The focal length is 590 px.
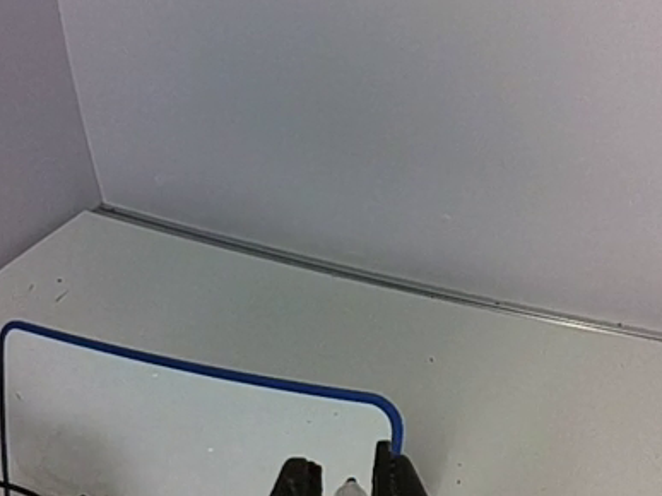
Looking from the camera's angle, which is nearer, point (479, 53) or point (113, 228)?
point (479, 53)

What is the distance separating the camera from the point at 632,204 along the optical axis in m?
0.561

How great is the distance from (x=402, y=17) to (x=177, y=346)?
44.0 cm

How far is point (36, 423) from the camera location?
37.5 cm

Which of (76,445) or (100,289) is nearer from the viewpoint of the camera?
(76,445)

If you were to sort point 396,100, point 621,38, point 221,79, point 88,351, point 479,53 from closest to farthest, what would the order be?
point 88,351
point 621,38
point 479,53
point 396,100
point 221,79

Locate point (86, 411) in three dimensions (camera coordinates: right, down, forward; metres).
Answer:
(-0.163, 0.112, 0.363)

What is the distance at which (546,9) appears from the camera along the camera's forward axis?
1.645ft

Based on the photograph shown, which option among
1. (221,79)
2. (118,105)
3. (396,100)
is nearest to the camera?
(396,100)

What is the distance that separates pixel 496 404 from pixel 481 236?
0.675 ft

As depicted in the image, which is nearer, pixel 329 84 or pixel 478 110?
pixel 478 110

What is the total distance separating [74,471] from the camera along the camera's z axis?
1.211 feet

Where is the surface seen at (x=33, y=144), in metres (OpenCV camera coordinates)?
(-0.470, -0.154, 0.838)

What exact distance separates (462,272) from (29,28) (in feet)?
2.373

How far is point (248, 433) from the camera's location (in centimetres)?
33.5

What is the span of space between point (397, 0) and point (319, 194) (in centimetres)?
27.3

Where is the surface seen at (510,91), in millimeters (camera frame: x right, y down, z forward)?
(183, -157, 564)

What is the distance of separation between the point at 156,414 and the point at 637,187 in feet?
1.625

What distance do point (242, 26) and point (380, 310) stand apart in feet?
1.242

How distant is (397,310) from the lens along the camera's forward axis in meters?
0.683

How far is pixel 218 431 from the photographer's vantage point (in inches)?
13.38

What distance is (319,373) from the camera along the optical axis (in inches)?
23.91

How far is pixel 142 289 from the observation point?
74.9 cm
